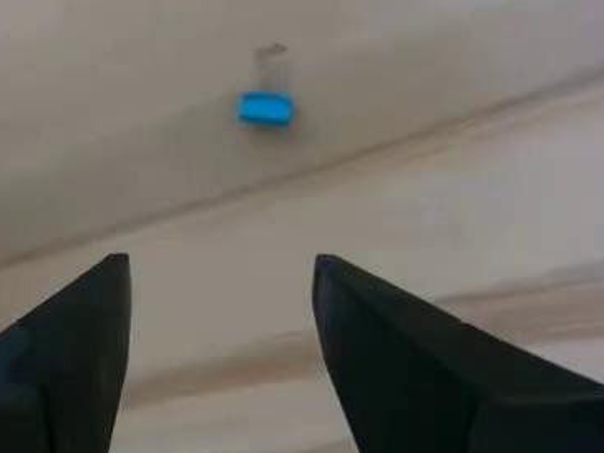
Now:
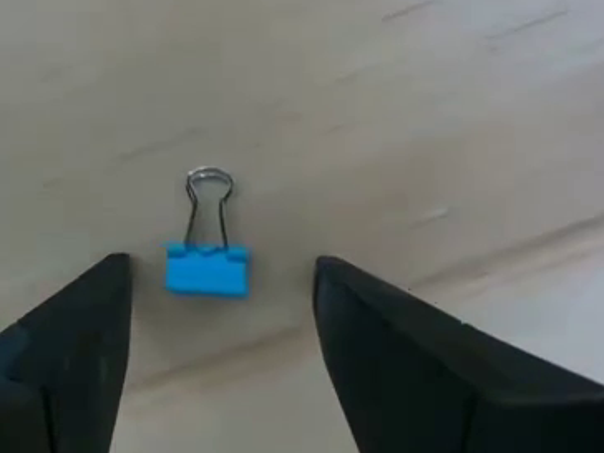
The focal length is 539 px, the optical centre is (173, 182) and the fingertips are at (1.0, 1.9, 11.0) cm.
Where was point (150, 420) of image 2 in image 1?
[220, 231]
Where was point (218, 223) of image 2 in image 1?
[281, 77]
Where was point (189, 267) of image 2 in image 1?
[255, 105]
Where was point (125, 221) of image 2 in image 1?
[213, 76]
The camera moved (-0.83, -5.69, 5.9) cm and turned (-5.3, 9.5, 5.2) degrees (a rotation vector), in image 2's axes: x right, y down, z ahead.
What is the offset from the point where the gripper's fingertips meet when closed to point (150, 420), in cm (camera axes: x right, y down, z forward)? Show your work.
Same point in image 1: (220, 231)
Lens distortion: small
With the camera's turn undone = (220, 231) rotated by (5.3, -9.5, -5.2) degrees = (132, 181)
Parallax in y = 181 - 420 = -239 px
Pixels from centre = 181 - 182 = -1 px
Depth = (focal length * move down - pixels from centre * move ahead) / parallax = (539 * (-5.69) - (-1) * 5.9) / (-239) = (-3066.91 - (-5.9)) / (-239) = -3061.01 / (-239) = 12.8 cm
Right of the camera = (x - centre x) * depth / focal length = (150 - 173) * 12.8 / 539 = -0.5 cm
Down from the camera = (y - centre y) * depth / focal length = (420 - 182) * 12.8 / 539 = 5.7 cm
Offset = (right, down, depth) - fingertips = (-0.5, 5.7, 12.8) - (1.0, 1.9, 11.0) = (-1.5, 3.8, 1.8) cm
Between the fingers? no
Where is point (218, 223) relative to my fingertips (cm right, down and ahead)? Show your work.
Same point in image 1: (281, 77)
Lens distortion: small
With the camera's turn undone = (281, 77) rotated by (5.3, -9.5, -5.2) degrees = (179, 21)
Parallax in y = 21 - 223 = -202 px
Pixels from centre = 21 - 182 = -161 px
Depth = (focal length * move down - pixels from centre * move ahead) / parallax = (539 * (-5.69) - (-161) * 5.9) / (-202) = (-3066.91 - (-949.9)) / (-202) = -2117.01 / (-202) = 10.5 cm
Right of the camera = (x - centre x) * depth / focal length = (218 - 173) * 10.5 / 539 = 0.9 cm
Down from the camera = (y - centre y) * depth / focal length = (223 - 182) * 10.5 / 539 = 0.8 cm
Offset = (right, down, depth) - fingertips = (0.9, 0.8, 10.5) - (1.0, 1.9, 11.0) = (-0.1, -1.1, -0.5) cm
Between the fingers? maybe
